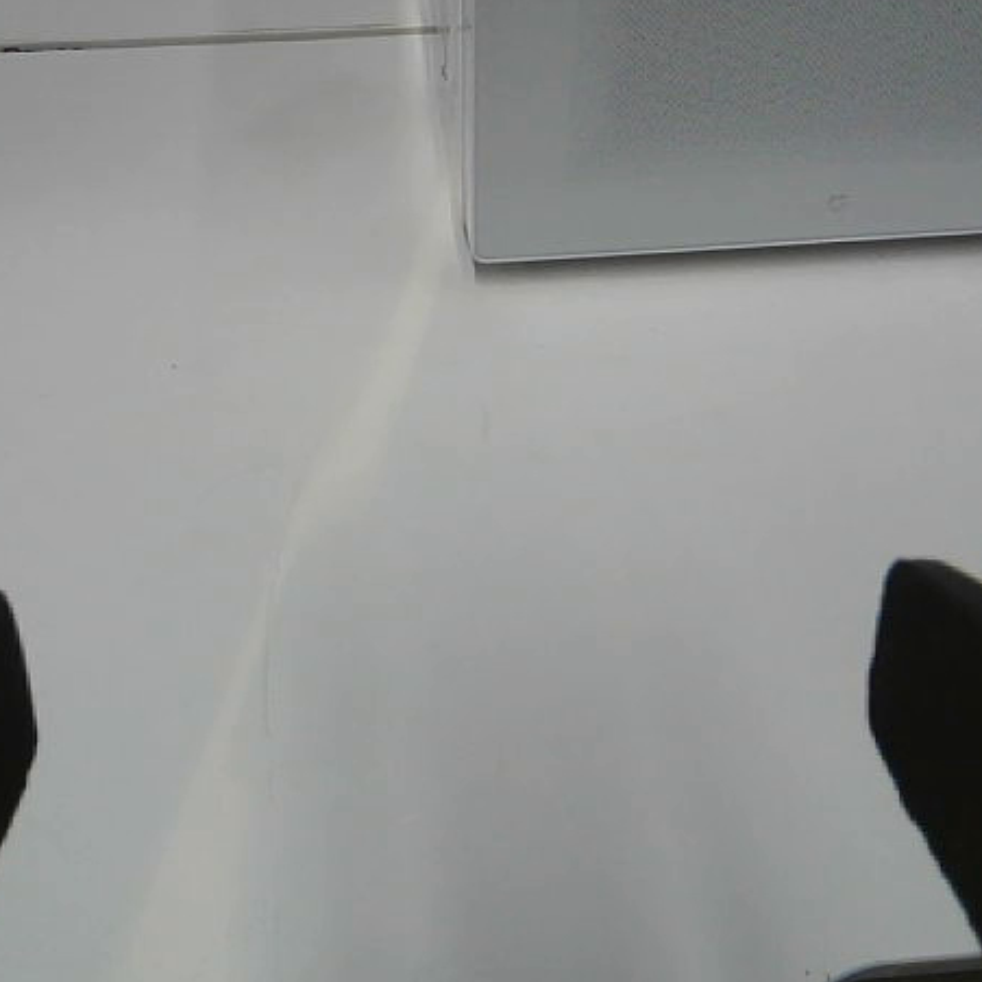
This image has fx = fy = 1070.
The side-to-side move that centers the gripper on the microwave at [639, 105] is 8.7 cm right.
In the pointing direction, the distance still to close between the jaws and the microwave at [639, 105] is 39.0 cm.
